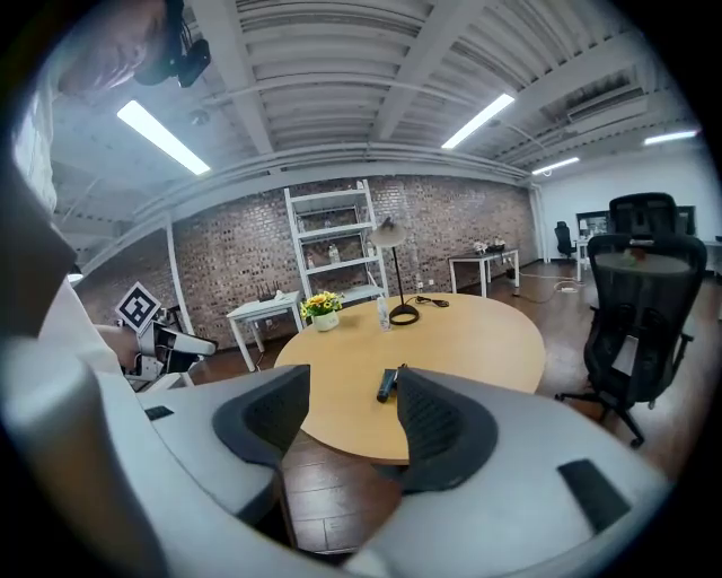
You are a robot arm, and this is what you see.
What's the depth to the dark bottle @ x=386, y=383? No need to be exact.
0.4 m
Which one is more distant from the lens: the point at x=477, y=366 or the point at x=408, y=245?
the point at x=408, y=245
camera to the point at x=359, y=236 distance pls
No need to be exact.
2.7 m
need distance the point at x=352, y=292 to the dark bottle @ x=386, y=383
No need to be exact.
2.0 m
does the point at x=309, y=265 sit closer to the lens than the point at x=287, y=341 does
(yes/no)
yes
